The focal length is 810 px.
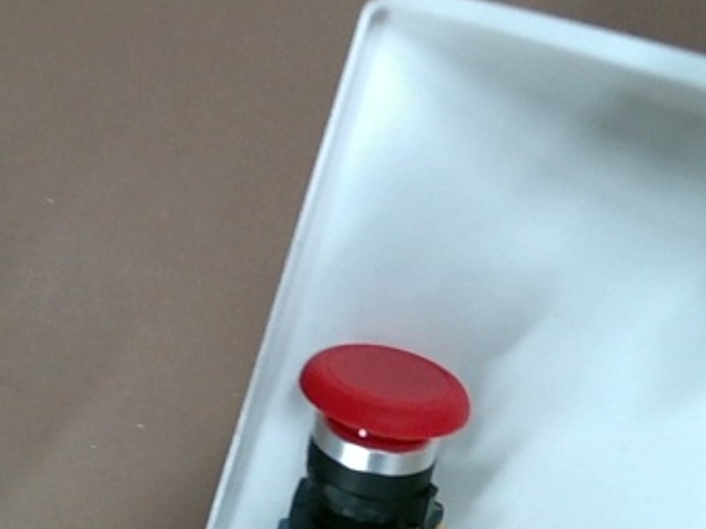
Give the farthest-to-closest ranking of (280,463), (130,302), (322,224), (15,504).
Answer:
(15,504) → (130,302) → (280,463) → (322,224)

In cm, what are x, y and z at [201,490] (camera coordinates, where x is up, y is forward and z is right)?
(-10.6, 37.9, -7.1)

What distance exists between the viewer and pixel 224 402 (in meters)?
0.367

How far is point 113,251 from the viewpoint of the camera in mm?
354

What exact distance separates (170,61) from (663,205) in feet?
0.695

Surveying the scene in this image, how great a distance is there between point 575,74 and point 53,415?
0.291 metres

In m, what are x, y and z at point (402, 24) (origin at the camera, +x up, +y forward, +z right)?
(0.054, 0.182, 0.011)

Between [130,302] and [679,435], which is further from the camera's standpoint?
[130,302]

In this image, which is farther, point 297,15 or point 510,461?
point 297,15

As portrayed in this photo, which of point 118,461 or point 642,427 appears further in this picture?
point 118,461

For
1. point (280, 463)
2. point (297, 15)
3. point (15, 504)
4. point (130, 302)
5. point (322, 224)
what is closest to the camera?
point (322, 224)

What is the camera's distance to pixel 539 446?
22.1cm

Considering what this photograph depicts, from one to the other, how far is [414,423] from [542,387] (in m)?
0.055

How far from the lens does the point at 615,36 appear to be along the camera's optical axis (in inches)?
12.50

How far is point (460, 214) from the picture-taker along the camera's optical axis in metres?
0.200

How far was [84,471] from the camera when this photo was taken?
0.381 meters

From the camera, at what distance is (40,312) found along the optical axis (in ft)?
1.191

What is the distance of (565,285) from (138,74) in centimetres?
20.8

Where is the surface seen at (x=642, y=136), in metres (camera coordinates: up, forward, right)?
(0.031, 0.196, 0.070)

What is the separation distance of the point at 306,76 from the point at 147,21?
0.068m

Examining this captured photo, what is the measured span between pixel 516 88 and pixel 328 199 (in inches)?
2.03

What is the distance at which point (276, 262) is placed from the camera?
350 millimetres

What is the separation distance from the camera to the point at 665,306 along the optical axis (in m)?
0.213
